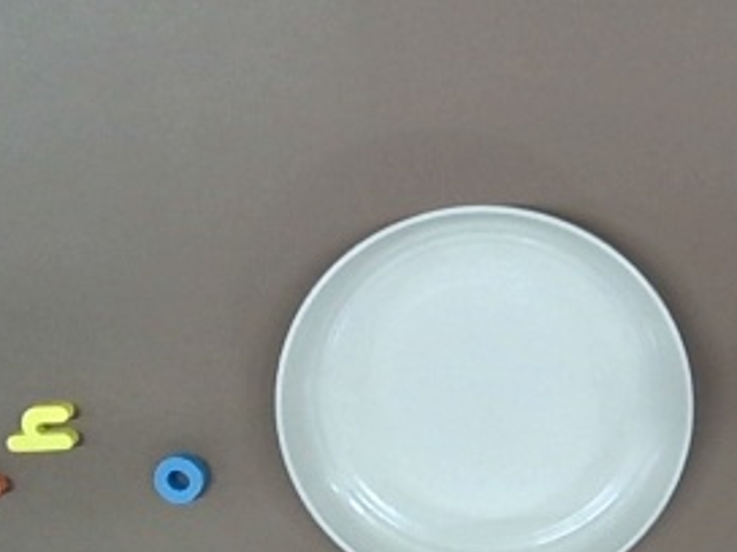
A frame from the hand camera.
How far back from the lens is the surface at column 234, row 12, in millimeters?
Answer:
501 mm
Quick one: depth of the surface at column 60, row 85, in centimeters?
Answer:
52.4 cm
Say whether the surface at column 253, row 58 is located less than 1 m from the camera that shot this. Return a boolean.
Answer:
true
